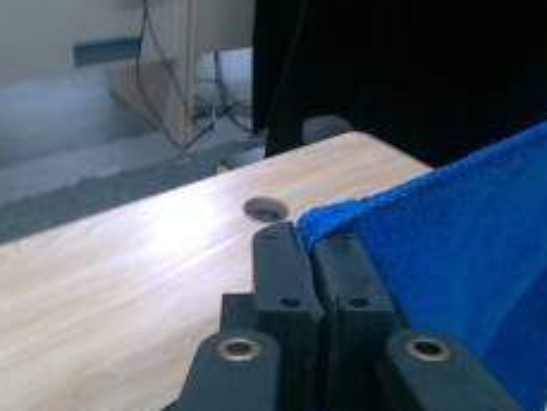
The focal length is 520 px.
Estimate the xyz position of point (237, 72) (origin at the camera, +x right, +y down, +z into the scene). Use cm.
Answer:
(-16.7, -60.2, 240.2)

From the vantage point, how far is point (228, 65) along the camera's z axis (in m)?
2.45

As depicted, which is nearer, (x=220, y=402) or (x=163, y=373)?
(x=220, y=402)

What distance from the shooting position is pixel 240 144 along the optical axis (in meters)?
1.90

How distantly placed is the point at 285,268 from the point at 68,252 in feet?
1.36

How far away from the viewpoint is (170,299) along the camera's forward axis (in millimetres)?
429

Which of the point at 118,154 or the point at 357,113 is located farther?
the point at 118,154

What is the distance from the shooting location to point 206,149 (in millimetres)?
1861

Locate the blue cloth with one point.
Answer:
[531,237]

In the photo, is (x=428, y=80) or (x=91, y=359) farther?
(x=428, y=80)

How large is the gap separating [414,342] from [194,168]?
1.70 metres

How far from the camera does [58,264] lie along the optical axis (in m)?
0.45

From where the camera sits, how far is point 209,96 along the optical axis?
7.135 ft

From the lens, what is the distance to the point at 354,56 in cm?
164.1

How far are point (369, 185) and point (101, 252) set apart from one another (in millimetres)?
325

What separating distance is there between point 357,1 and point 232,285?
4.199 ft

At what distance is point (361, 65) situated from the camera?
1566 mm

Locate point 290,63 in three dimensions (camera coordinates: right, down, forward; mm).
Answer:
(47, -419, 1570)
